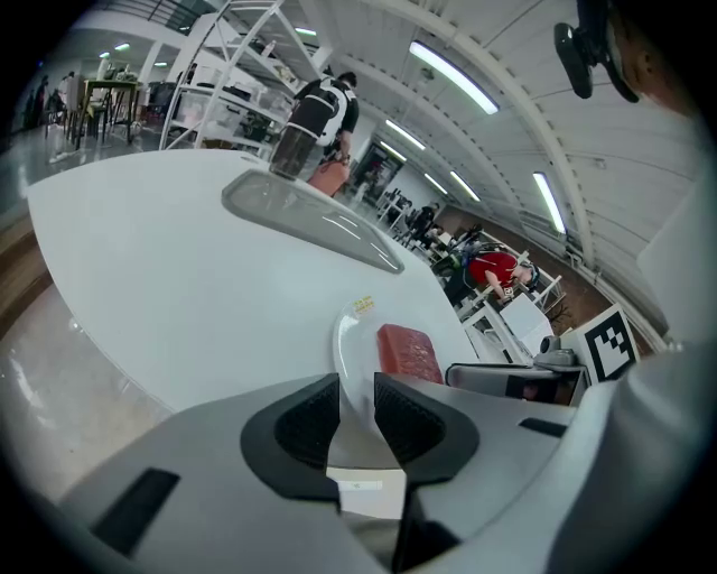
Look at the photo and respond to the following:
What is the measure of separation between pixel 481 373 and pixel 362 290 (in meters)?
0.164

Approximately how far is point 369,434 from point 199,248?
20.2 cm

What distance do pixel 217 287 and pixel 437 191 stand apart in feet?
20.197

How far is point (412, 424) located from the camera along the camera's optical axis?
0.063 metres

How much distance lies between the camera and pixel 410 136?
3357 mm

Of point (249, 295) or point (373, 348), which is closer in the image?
point (249, 295)

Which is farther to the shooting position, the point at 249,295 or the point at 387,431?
the point at 249,295

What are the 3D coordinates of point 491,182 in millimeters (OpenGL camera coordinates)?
(3137, 2470, -2954)

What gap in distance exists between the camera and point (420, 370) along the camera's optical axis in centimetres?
13.4

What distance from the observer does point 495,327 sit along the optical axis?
3.136 ft

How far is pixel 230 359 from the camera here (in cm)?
8.4

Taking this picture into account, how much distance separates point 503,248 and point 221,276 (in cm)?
218.9

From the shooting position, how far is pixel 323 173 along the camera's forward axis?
4.875ft

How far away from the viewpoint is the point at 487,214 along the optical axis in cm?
421.1

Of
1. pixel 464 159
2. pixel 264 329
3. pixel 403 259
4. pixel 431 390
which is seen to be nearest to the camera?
pixel 431 390

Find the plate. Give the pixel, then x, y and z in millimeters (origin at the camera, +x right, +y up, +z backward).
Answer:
(355,338), at (-1, -45, -147)

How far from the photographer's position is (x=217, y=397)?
66 millimetres

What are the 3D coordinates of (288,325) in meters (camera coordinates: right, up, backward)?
(-0.053, -0.030, -0.126)
